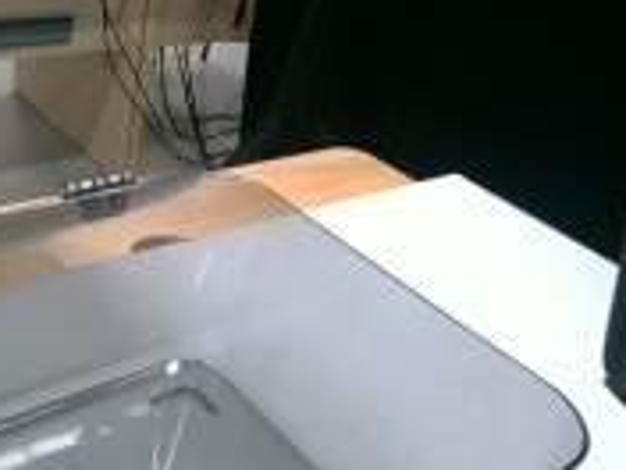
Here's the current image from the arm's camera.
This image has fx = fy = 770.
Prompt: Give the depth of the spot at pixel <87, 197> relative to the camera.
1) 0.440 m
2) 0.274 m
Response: 2

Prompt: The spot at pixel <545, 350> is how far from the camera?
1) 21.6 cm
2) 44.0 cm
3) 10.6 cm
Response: 2

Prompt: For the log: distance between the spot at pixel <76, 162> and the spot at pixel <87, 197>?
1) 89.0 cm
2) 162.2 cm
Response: 2

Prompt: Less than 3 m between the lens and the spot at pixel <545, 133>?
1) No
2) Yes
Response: 2

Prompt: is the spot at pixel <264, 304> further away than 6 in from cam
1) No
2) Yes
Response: 2

